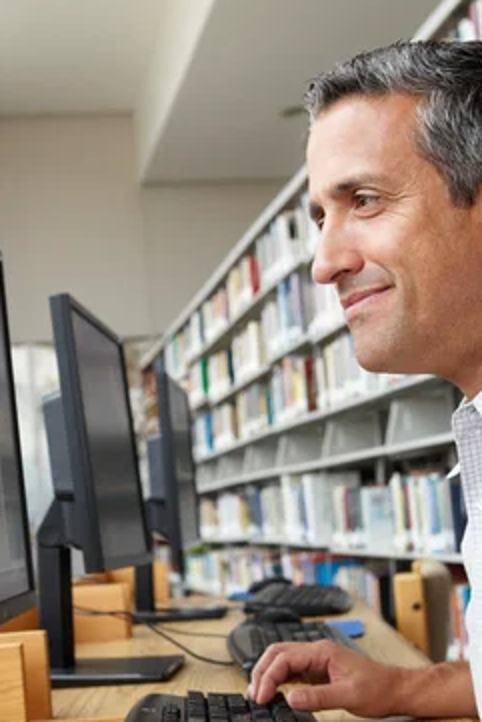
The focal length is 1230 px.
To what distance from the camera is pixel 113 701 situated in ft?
4.95

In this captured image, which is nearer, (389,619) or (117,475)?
(117,475)

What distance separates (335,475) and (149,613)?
2630mm

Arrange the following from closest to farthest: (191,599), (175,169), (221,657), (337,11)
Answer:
(221,657), (191,599), (337,11), (175,169)

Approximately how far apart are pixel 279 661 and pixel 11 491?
337mm

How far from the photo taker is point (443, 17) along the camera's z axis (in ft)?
10.5

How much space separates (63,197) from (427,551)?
5.40m

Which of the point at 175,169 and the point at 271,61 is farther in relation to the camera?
the point at 175,169

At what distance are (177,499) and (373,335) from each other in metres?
1.90

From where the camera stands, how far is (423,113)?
3.74 ft

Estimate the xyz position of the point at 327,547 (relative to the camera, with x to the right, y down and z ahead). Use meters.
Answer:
(0.37, 0.80, 5.22)

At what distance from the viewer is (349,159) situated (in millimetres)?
1165

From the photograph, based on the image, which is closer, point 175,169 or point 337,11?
point 337,11

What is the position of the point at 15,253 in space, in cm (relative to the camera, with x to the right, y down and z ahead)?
(-154, -73, 849)

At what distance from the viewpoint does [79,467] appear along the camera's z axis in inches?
65.3

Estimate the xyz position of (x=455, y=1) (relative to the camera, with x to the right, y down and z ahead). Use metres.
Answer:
(0.54, -0.90, 3.13)

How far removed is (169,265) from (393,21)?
291 centimetres

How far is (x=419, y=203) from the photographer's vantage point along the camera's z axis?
114 centimetres

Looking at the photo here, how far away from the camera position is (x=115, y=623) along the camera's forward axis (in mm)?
2222

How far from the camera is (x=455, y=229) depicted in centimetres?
114

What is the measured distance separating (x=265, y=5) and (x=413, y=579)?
4340mm

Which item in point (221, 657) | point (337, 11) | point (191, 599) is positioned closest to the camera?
point (221, 657)

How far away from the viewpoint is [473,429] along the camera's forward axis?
3.50 ft
